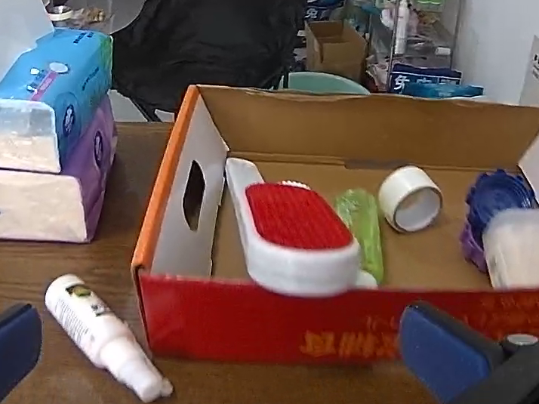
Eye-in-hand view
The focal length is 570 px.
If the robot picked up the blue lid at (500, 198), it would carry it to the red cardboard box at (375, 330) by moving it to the left in the frame.
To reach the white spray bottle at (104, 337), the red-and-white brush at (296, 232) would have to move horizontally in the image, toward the left.
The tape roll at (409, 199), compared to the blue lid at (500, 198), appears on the left side in the image.
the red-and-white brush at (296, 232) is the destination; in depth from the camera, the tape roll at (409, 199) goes closer
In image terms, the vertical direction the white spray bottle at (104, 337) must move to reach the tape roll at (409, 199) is up.
